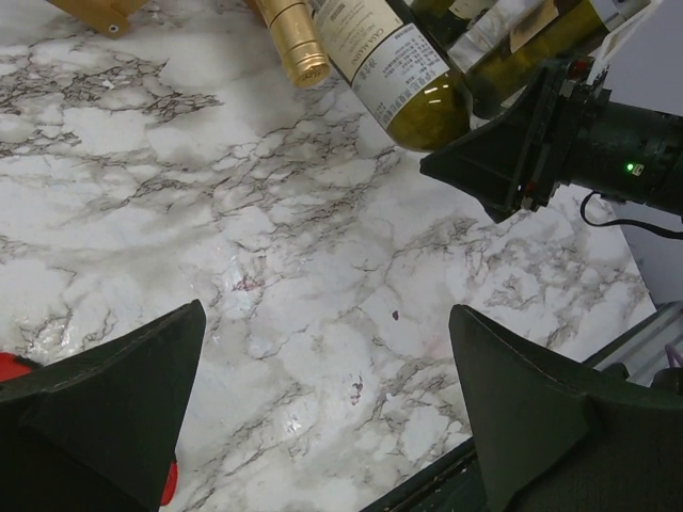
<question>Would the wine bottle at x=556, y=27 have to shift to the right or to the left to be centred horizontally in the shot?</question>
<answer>left</answer>
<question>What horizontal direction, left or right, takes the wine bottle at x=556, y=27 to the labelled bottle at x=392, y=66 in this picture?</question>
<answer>left</answer>
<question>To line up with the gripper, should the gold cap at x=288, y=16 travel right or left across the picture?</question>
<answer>right</answer>
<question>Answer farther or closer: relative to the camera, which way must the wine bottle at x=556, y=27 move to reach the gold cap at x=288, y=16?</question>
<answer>closer</answer>
